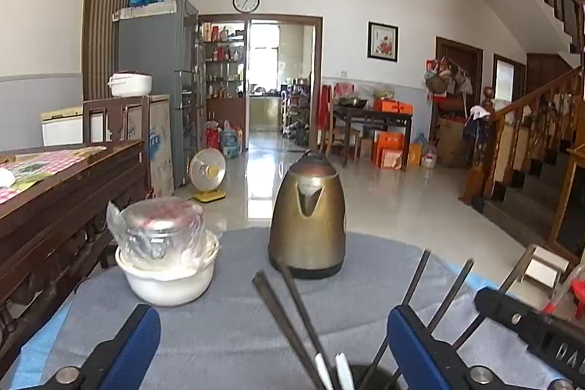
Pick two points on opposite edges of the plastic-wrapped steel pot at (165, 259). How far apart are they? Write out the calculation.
True size ≈ 11.9 cm
Edges: (128, 238), (205, 230)
Size in the image = sqrt((205 - 128)^2 + (238 - 230)^2) = 77 px
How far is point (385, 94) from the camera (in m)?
4.118
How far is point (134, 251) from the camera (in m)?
0.457
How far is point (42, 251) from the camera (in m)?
0.445
